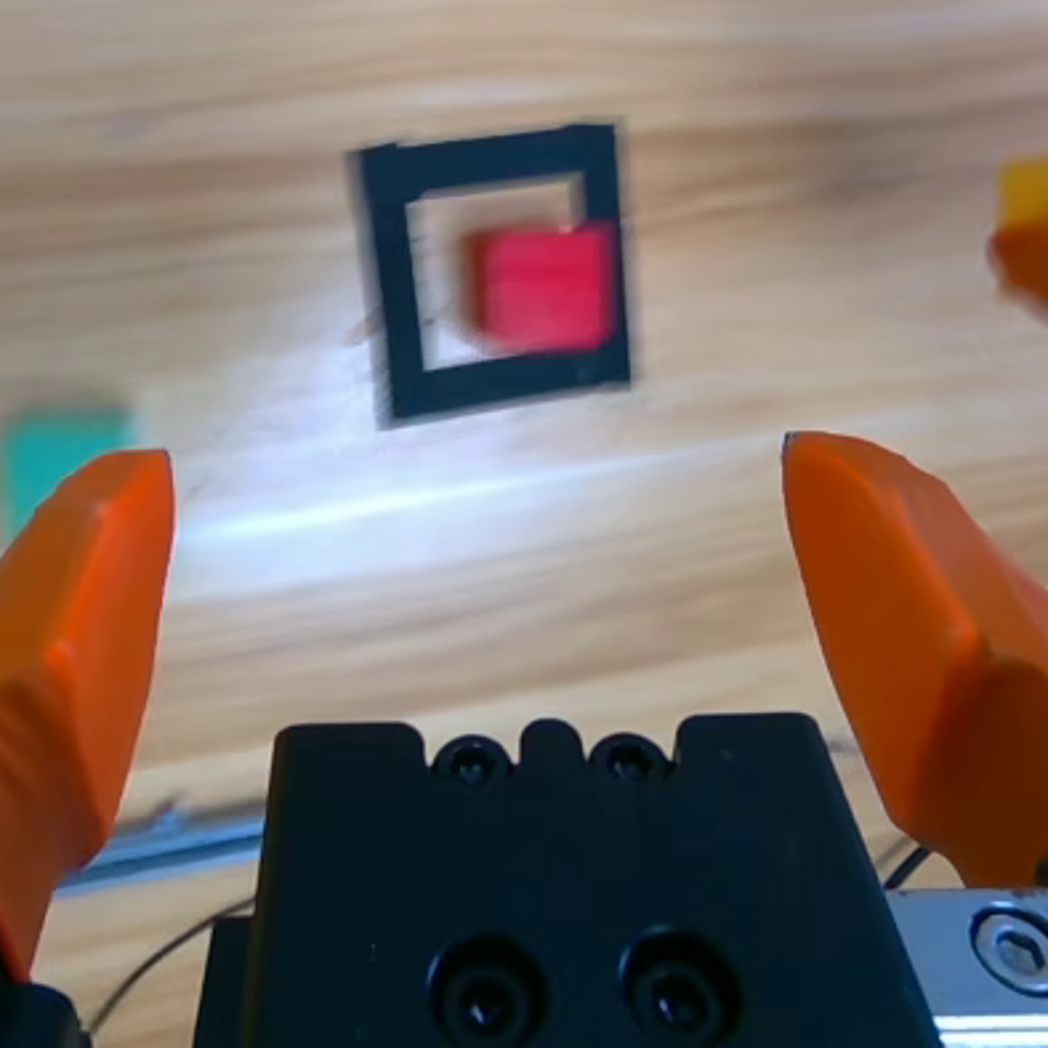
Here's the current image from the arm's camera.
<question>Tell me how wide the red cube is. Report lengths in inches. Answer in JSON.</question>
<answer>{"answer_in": 1.9}</answer>
